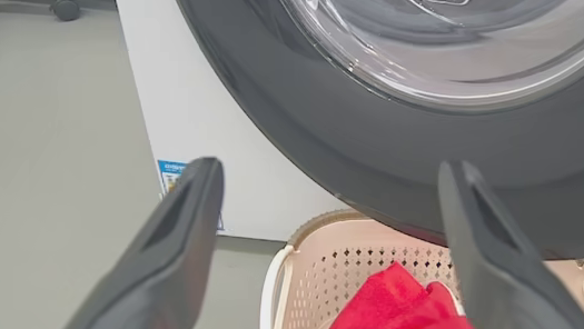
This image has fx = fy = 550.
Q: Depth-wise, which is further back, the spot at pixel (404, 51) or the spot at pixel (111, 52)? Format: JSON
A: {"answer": "spot at pixel (111, 52)"}
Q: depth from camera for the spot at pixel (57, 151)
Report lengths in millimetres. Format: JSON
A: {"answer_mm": 831}
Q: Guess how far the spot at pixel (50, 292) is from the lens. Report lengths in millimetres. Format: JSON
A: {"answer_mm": 643}
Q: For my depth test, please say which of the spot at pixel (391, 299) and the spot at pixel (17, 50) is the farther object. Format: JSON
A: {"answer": "spot at pixel (17, 50)"}
